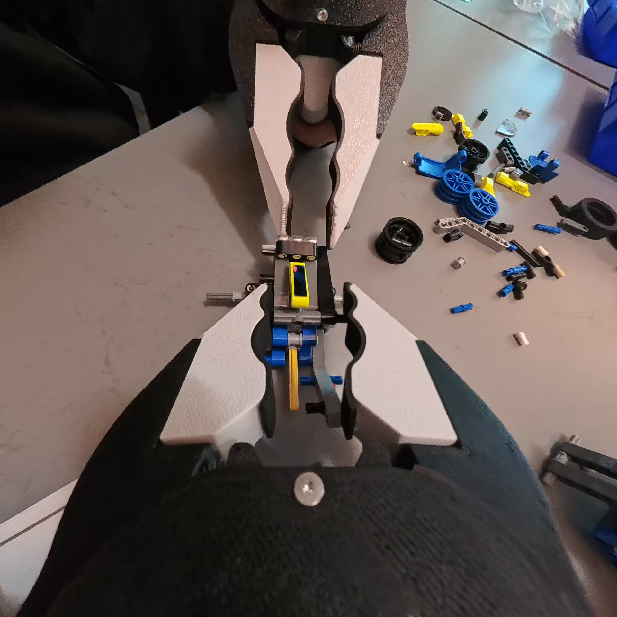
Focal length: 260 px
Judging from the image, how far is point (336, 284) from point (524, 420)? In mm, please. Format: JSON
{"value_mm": 155}
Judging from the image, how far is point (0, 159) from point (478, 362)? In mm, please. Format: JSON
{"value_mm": 363}
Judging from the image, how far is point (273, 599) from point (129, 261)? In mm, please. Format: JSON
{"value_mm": 193}
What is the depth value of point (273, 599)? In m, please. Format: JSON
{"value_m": 0.038}
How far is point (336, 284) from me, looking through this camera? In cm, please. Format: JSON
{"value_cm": 19.2}
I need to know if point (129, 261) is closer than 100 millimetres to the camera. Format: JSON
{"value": false}
